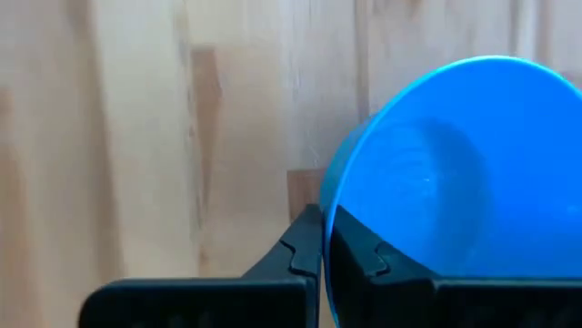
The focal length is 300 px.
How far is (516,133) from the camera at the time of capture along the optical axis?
0.396 feet

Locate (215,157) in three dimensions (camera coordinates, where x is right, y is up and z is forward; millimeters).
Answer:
(-39, 4, 143)

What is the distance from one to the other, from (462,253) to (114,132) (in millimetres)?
175

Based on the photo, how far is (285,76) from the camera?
140 millimetres

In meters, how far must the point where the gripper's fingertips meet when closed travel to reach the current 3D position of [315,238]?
0.034

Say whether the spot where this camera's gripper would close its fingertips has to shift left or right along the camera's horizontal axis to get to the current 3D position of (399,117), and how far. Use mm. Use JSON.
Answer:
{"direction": "right", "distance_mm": 35}

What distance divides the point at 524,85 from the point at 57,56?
193 mm

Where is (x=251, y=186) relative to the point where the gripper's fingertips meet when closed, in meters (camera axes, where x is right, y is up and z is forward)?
(-0.032, 0.009, 0.037)

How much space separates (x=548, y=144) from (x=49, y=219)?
0.224 m

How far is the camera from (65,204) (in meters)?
0.141

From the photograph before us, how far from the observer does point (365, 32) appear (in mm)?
141

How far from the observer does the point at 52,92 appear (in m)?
0.134

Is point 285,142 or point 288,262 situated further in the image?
point 285,142

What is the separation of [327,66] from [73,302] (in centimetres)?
17.3

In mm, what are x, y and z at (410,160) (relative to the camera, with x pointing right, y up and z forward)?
(54, 2, 138)

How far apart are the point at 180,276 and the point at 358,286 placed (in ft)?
0.378

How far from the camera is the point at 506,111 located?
0.115 metres

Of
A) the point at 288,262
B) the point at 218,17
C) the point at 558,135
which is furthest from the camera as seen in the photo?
the point at 218,17

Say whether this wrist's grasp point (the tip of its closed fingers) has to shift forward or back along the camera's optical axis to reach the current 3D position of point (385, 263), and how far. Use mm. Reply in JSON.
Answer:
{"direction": "back", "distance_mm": 46}

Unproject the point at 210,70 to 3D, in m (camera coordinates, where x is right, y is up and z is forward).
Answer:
(-0.040, 0.044, 0.138)

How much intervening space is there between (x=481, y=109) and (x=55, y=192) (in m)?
0.195

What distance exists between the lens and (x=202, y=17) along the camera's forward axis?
0.442ft

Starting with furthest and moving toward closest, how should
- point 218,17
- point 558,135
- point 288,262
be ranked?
point 218,17, point 558,135, point 288,262

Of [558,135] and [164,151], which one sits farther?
[164,151]

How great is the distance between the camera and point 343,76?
0.468 ft

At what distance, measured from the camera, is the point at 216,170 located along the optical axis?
143 millimetres

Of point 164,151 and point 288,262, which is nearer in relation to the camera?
point 288,262
